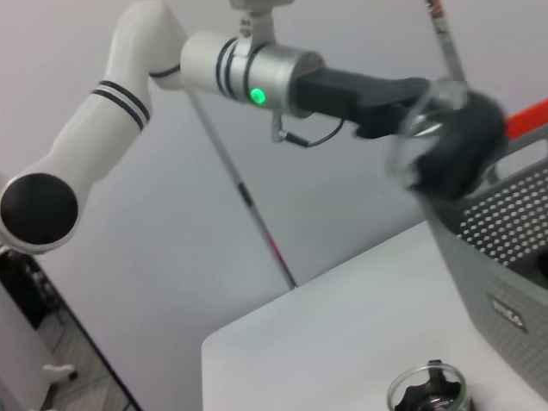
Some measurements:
Compute the norm of the vector from the surface at [191, 107] to the surface at [198, 196].
Options: 25.7 cm | 14.4 cm
Answer: 14.4 cm
What distance is the surface at [216, 15] from the camera at?
Options: 36.5 cm | 77.2 cm
Answer: 77.2 cm
does the camera sit more than 200 cm from the surface at [210, 205]
Options: No | Yes
Answer: No
distance from camera to the surface at [198, 196]?
Options: 85.7 cm | 186.4 cm | 126.4 cm
Answer: 85.7 cm
Tell me the distance from the camera to the surface at [25, 226].
Options: 46.5 cm | 23.1 cm
Answer: 46.5 cm
